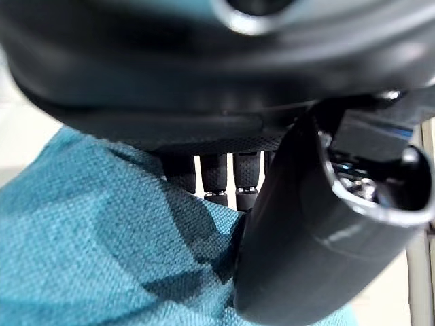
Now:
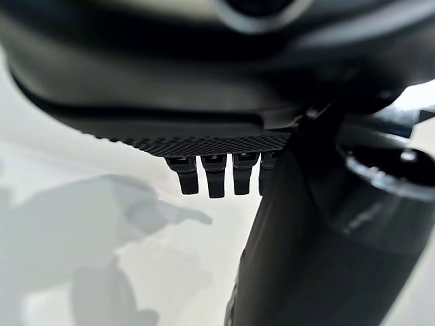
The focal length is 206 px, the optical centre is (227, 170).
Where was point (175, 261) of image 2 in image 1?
hidden
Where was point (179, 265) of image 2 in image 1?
hidden
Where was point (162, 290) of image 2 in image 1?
hidden
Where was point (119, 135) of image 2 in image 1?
on the gripper
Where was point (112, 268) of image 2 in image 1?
hidden
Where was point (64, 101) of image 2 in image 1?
on the gripper
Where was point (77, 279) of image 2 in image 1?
hidden
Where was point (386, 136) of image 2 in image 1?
moved
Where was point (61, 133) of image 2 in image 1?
hidden
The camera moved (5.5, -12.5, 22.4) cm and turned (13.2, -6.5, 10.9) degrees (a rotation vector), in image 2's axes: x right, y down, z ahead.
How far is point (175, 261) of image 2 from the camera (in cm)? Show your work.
Same point in image 1: hidden, so can't triangulate
Estimated depth ≈ 23.2 cm
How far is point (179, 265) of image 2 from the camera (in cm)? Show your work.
Same point in image 1: hidden, so can't triangulate
Estimated depth ≈ 23.3 cm
